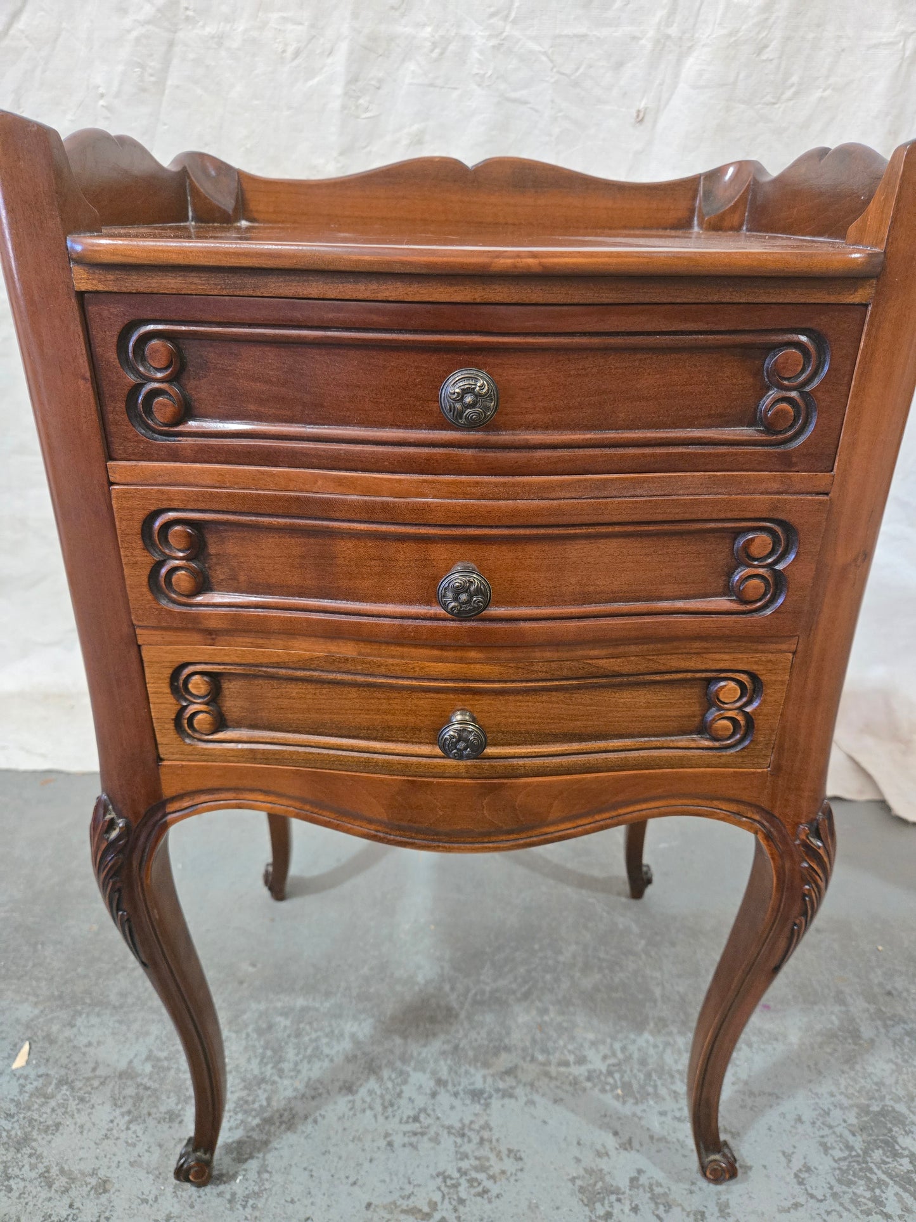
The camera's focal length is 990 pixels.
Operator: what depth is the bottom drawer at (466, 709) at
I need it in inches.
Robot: The range from the camera to the bottom drawer at (466, 709) is 20.2 inches.
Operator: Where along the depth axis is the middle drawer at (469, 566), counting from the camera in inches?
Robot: The depth at the middle drawer at (469, 566) is 18.9 inches.
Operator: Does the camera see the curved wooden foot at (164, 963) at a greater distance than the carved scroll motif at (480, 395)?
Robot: yes
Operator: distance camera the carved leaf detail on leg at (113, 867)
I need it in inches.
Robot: The estimated depth of the carved leaf detail on leg at (113, 867) from the camera is 21.3 inches.
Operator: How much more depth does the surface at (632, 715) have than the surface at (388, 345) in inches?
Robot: The surface at (632, 715) is farther from the camera than the surface at (388, 345) by 3.1 inches.
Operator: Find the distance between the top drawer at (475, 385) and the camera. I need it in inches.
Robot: The camera sees the top drawer at (475, 385) at a depth of 17.4 inches.
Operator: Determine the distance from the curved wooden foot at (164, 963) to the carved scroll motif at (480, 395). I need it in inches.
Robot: Measured in 3D, the distance from the curved wooden foot at (164, 963) to the carved scroll motif at (480, 395) is 14.8 inches.
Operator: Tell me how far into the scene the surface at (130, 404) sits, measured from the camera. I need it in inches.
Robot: In camera coordinates, the surface at (130, 404) has a depth of 18.1 inches.
